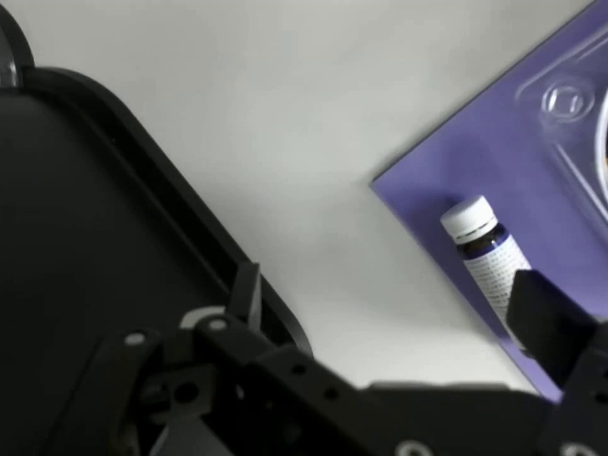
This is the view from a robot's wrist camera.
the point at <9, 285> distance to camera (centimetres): 16.7
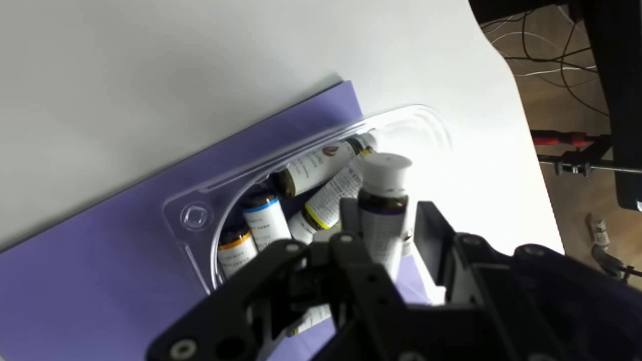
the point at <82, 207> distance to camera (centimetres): 20.1
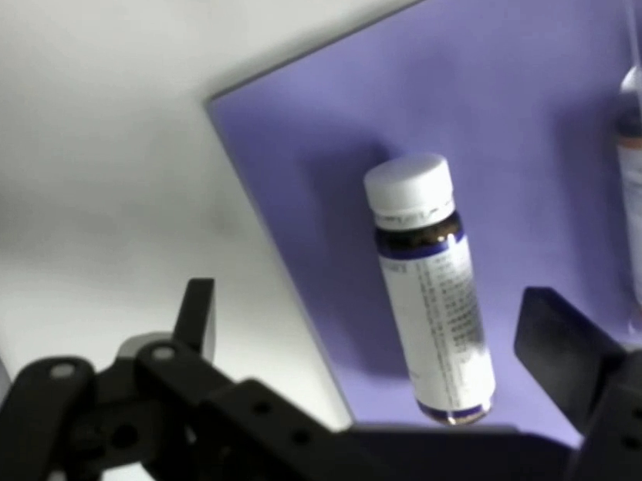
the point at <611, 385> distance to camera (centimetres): 10.6
